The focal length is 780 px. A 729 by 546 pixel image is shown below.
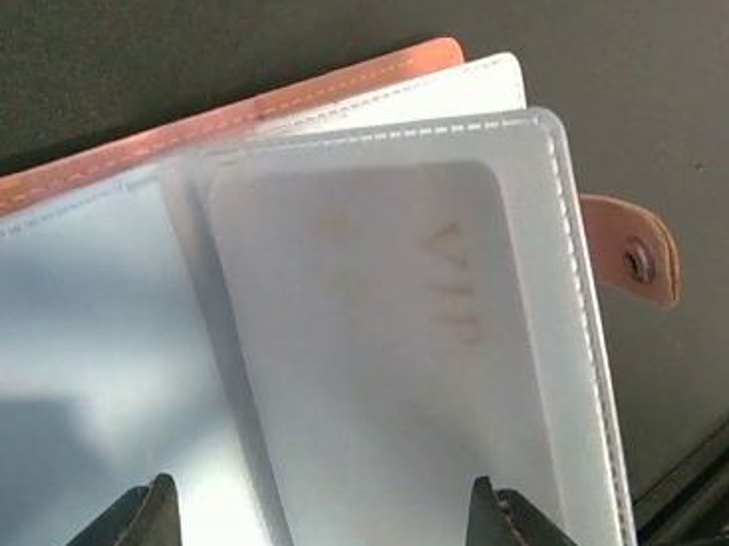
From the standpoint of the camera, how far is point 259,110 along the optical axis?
0.425 feet

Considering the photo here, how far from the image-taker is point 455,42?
16.8 cm

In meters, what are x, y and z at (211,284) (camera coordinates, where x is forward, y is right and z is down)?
(0.119, -0.024, 0.002)

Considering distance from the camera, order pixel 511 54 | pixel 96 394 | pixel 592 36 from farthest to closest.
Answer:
pixel 592 36 > pixel 511 54 > pixel 96 394

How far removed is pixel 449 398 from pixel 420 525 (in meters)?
0.024

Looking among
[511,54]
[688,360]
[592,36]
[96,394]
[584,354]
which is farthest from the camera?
[688,360]

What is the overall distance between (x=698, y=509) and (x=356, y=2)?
234 millimetres

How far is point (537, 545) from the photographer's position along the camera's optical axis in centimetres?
7.6

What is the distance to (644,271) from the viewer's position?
0.526 feet

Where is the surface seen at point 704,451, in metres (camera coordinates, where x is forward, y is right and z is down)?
(0.288, 0.122, 0.064)

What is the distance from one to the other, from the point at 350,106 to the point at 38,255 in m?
0.065

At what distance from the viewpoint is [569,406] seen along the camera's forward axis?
3.46 inches

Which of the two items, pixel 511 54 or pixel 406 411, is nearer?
pixel 406 411

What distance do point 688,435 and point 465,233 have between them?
220 mm

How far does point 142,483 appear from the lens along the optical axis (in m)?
0.112

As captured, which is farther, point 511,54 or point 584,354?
point 511,54

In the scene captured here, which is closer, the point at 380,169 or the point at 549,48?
the point at 380,169

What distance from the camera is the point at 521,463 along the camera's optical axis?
0.309 feet

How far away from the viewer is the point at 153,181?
11.2 cm

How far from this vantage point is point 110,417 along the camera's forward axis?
4.25 inches

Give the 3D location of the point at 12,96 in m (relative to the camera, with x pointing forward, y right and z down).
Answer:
(0.101, -0.047, -0.024)

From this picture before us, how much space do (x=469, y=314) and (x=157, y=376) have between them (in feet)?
0.160

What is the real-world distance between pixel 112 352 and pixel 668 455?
21.0 centimetres
